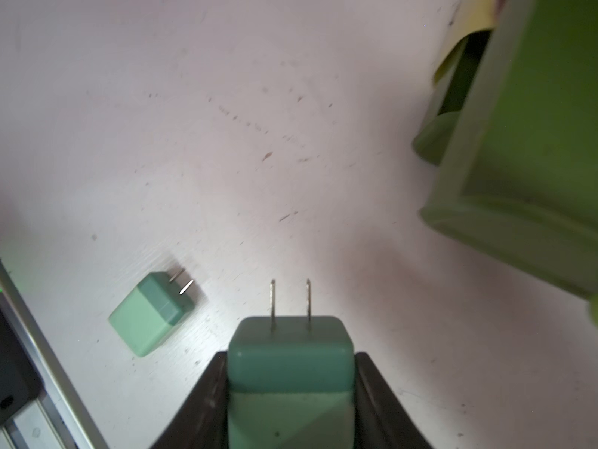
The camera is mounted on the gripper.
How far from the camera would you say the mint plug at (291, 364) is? About 7.4 centimetres
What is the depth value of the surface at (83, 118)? About 22.6 centimetres
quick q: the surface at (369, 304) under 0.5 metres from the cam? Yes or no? Yes
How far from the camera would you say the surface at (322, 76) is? About 23.7 centimetres
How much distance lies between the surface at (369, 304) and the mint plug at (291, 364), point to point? About 14.9 centimetres
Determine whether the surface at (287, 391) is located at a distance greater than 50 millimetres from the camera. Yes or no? Yes
